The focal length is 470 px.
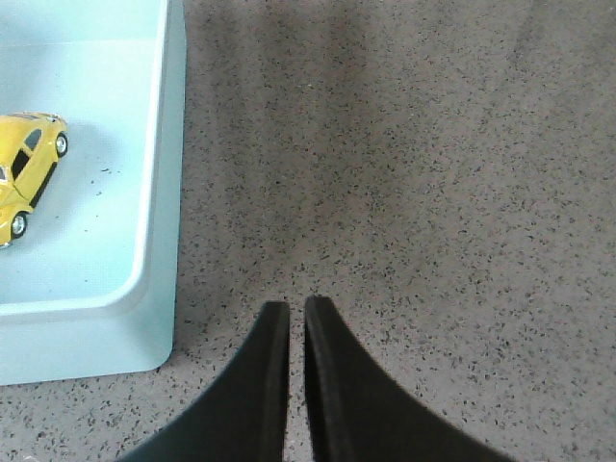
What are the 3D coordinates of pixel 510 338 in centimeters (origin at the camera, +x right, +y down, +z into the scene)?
(11.5, 7.3, 27.1)

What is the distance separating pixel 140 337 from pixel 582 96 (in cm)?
38.4

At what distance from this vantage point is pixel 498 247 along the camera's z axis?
0.307 metres

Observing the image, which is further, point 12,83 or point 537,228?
point 12,83

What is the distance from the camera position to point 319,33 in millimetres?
440

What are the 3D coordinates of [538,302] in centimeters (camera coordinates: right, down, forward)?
(13.7, 5.6, 28.5)

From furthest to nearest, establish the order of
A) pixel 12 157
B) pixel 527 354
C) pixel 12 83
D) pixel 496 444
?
pixel 12 83, pixel 12 157, pixel 527 354, pixel 496 444

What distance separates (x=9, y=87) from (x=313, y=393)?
1.326ft

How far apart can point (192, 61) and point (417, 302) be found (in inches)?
10.99

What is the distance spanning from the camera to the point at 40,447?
0.761 ft

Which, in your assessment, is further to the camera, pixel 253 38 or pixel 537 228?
pixel 253 38

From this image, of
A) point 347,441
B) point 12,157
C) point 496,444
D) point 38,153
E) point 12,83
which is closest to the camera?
point 347,441

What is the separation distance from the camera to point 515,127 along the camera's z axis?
0.371m

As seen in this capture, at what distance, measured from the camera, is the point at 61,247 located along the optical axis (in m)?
0.298

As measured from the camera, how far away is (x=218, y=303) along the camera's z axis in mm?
279

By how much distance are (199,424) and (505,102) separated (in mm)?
386

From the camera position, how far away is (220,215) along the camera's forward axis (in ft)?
1.039

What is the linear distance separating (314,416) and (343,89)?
1.107ft

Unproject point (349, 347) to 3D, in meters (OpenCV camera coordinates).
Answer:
(0.008, 0.026, 0.088)

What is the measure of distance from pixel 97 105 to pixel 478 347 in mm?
324

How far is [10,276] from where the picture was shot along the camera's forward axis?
0.285 metres

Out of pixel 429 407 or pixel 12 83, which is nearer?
pixel 429 407

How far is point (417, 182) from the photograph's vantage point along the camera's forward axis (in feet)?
1.107
